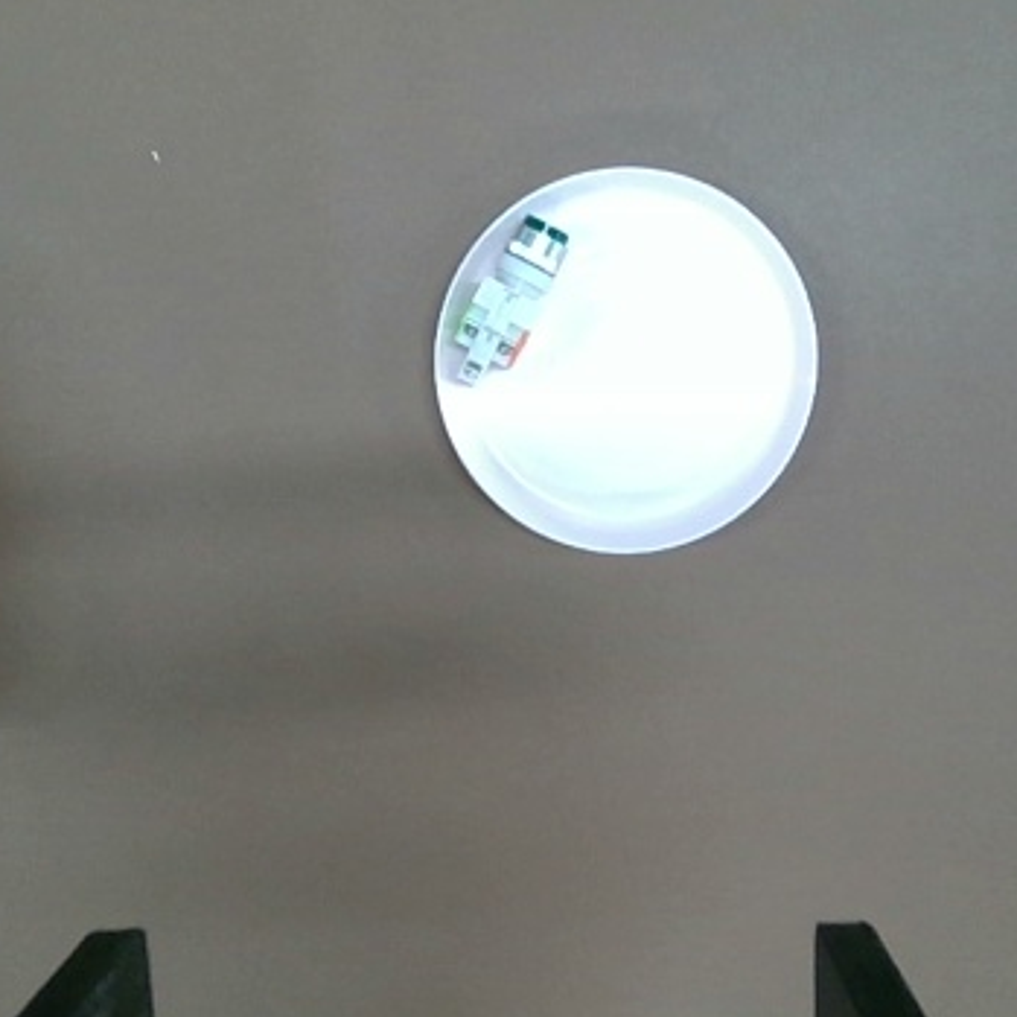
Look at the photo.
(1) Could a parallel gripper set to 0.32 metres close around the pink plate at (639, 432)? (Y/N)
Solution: Y
